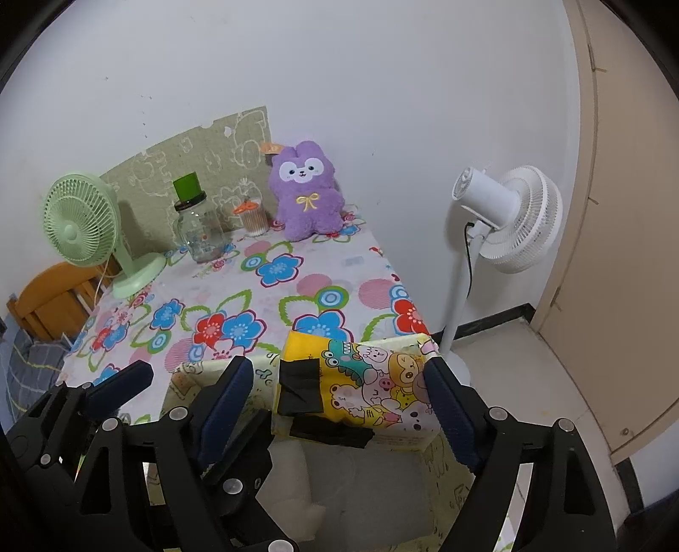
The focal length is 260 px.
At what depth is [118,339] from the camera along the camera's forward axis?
0.35 metres

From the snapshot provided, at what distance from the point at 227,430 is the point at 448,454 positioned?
0.377 ft

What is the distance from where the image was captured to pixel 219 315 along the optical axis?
36.6 centimetres

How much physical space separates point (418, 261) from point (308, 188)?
445 mm

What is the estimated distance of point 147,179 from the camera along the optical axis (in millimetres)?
480

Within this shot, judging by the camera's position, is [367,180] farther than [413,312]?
Yes

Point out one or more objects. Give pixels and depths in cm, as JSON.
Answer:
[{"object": "cartoon-printed tissue pack", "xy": [361, 395], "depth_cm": 10.3}]

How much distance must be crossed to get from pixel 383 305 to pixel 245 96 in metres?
0.52

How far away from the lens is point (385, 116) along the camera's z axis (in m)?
0.51

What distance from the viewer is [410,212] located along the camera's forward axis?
0.67m

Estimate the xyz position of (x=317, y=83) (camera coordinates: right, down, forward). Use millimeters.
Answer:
(-43, -455, 437)

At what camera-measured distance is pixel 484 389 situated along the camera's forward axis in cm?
90.9

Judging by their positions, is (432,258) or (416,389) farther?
(432,258)

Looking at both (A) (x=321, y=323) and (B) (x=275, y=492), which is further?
(A) (x=321, y=323)

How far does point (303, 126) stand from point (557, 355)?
1381 millimetres

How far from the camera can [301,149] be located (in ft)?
1.65

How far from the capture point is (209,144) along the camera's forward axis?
47.6 centimetres

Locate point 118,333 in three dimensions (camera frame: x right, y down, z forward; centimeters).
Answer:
(-42.1, 8.1, 36.6)
